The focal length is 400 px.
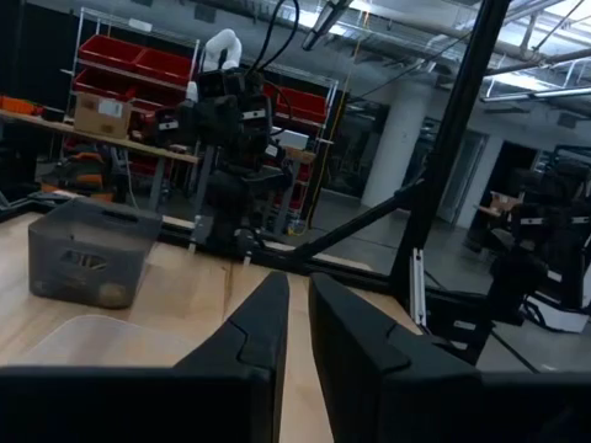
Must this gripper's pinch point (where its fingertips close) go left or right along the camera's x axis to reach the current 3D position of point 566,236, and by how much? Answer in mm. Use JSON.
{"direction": "right", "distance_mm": 473}

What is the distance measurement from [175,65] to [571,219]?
170.52 inches

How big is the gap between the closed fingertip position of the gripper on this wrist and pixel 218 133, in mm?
506

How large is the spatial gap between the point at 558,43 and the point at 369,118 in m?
2.124

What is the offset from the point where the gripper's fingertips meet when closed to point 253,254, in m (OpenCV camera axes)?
(-0.086, 0.044, 0.665)

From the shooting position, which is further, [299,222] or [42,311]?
[299,222]

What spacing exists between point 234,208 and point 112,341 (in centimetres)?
38.5

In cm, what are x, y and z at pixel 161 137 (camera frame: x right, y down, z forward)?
(-20.9, -13.1, 60.7)

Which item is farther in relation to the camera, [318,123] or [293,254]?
[318,123]

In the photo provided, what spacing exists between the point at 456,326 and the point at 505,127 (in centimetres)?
511.9

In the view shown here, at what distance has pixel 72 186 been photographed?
2654 millimetres

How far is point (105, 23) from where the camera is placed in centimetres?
461.9

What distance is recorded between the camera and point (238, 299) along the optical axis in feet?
1.986

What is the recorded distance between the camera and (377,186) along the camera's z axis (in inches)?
209.82

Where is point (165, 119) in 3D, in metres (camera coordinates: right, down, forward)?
(-0.201, -0.157, 0.603)

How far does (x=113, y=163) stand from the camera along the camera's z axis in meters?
3.170

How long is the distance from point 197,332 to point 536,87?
19.272ft

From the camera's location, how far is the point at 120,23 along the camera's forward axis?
4615 millimetres

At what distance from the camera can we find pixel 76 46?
14.378 ft

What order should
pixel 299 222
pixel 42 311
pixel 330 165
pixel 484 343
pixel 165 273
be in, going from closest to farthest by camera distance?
pixel 42 311 → pixel 165 273 → pixel 484 343 → pixel 299 222 → pixel 330 165

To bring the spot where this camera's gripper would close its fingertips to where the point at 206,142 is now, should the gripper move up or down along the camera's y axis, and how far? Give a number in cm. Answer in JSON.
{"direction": "up", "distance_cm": 14.2}

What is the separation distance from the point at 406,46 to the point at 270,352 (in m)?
5.579

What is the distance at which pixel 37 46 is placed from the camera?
4169 millimetres

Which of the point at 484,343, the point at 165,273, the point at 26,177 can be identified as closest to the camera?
the point at 165,273

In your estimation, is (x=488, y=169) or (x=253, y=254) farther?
(x=488, y=169)

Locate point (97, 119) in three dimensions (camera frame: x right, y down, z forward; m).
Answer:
(-1.440, -0.739, 2.796)

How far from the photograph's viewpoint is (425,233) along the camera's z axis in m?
0.794
